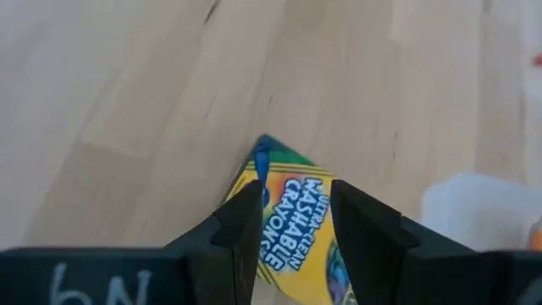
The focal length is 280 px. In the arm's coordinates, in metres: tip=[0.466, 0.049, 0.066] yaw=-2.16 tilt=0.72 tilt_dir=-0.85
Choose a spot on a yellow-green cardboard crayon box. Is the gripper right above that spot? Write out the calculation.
Yellow-green cardboard crayon box: at (294, 222)
Where the gripper would land: (272, 211)
Gap right in the image ≈ 0.012 m
Gap up in the image ≈ -0.005 m
Image right, in the arm's axes = (cos(yaw), sin(yaw)) = (cos(-2.16), sin(-2.16)) = (-0.556, -0.831)
Image up, in the arm's axes = (-sin(yaw), cos(yaw)) = (0.831, -0.556)
Move = gap right * image right + gap up * image up = 0.012 * (-0.556, -0.831) + (-0.005) * (0.831, -0.556) = (-0.011, -0.007) m
New position = tip + move = (0.466, 0.049) + (-0.011, -0.007) = (0.455, 0.042) m
Length of the move = sqrt((-0.011)^2 + (-0.007)^2) = 0.013 m
Lined up (within 0.02 m)? 0.013 < 0.02, so yes
